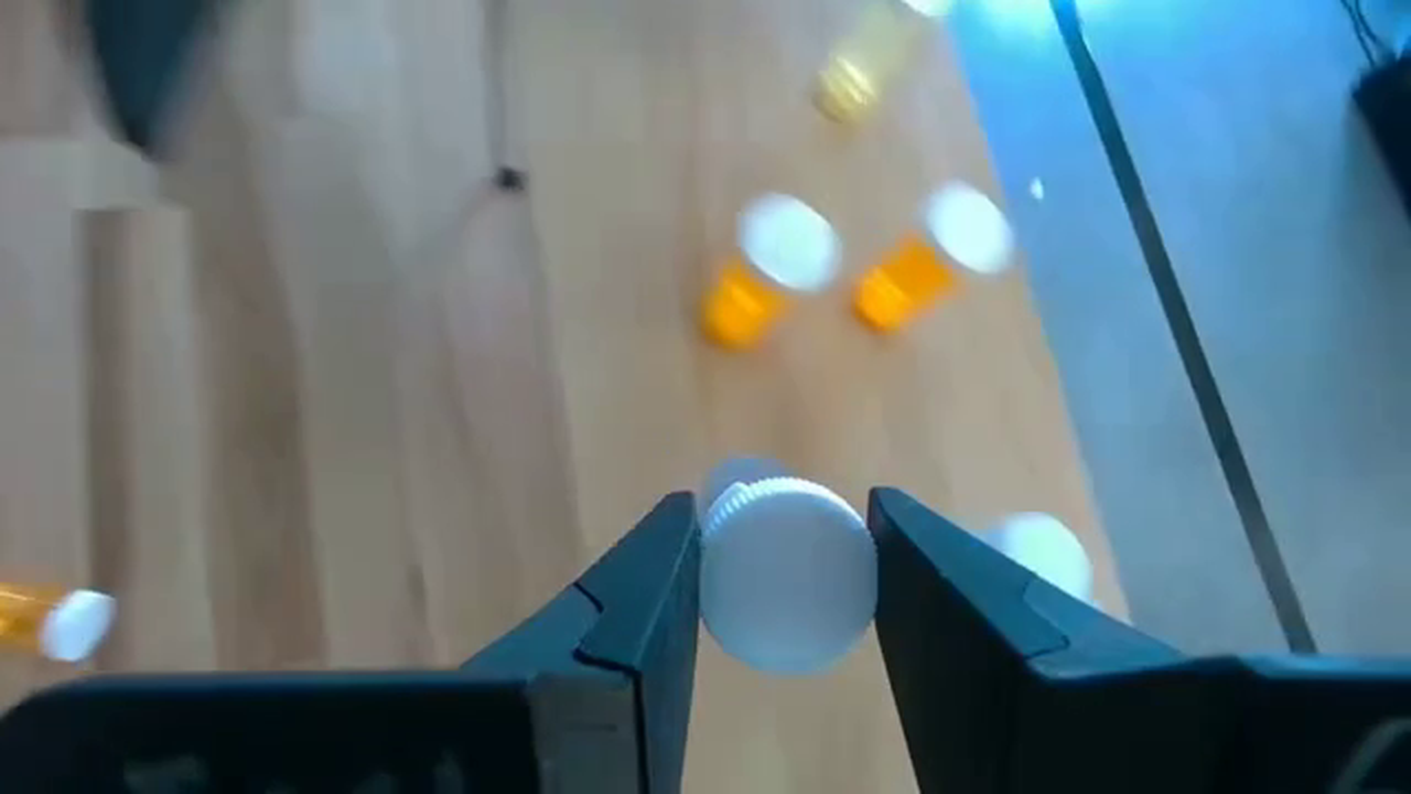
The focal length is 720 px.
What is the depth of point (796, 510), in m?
0.096
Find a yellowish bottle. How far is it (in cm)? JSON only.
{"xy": [957, 245], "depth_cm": 21.2}
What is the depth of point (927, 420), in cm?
26.4
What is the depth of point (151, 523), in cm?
31.4
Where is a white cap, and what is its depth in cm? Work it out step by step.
Pixel: (785, 541)
Endpoints: (789, 479), (789, 673)
Span in pixels = 673 - 479 = 194 px
True span ≈ 2.6 cm
Depth = focal length * true span / span in pixels = 720 * 2.6 / 194 = 9.6 cm
